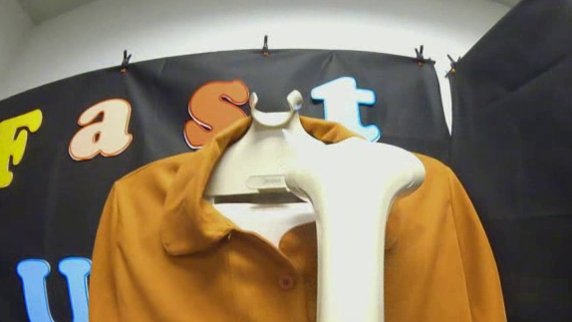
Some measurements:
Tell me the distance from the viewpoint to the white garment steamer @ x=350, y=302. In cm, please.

11.3 centimetres or so.

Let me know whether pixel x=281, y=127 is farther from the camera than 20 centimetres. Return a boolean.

True

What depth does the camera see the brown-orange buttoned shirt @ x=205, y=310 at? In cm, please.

Its depth is about 26.8 centimetres.

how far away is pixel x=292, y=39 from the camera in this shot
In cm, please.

I'd estimate 117.8 centimetres.

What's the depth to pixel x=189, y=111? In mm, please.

Close to 982 millimetres.

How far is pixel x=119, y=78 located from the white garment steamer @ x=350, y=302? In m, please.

My estimate is 1.184 metres.

